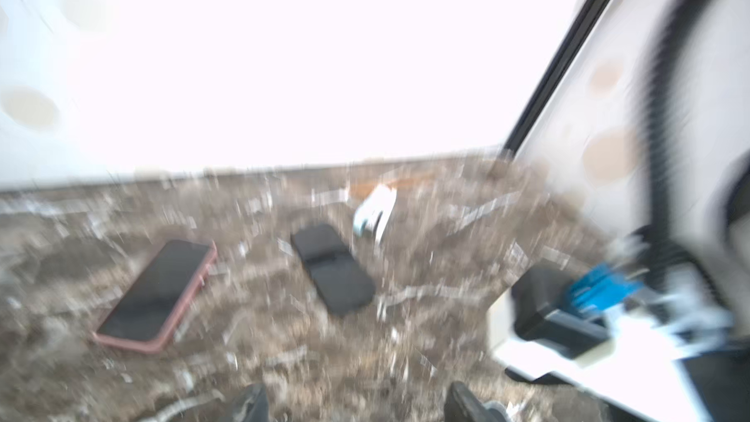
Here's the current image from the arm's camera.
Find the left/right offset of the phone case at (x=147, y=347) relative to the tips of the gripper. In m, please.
Left by 0.22 m.
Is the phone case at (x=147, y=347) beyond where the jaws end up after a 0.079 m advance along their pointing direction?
Yes.
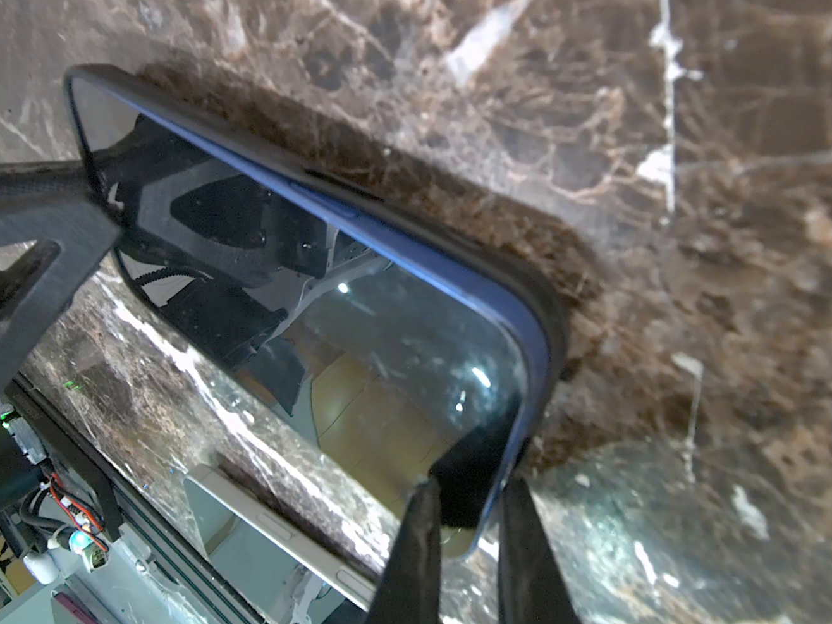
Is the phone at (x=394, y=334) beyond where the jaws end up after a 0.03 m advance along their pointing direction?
No.
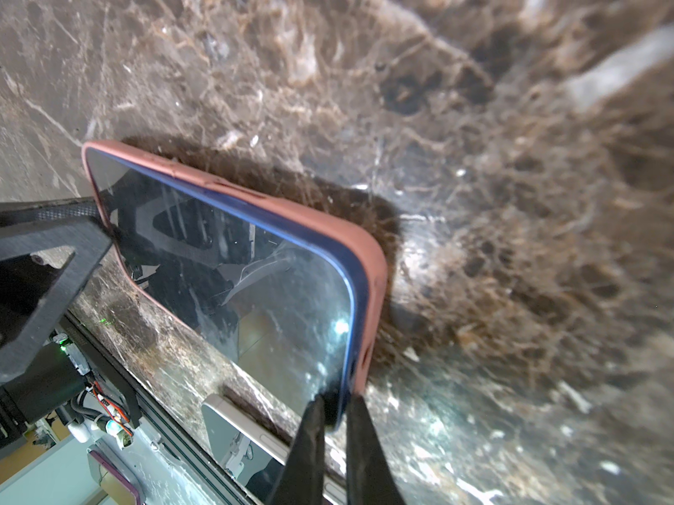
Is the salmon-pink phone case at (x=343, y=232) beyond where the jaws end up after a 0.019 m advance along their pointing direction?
No.
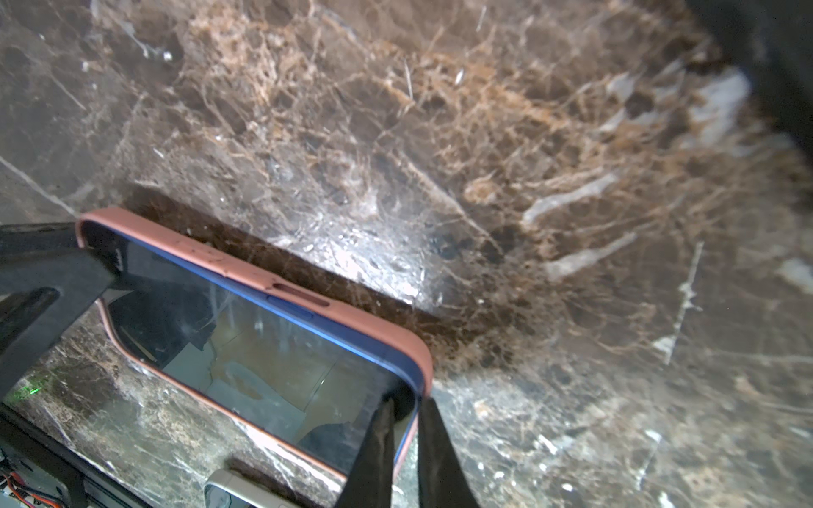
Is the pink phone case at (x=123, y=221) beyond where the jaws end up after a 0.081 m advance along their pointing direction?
No.
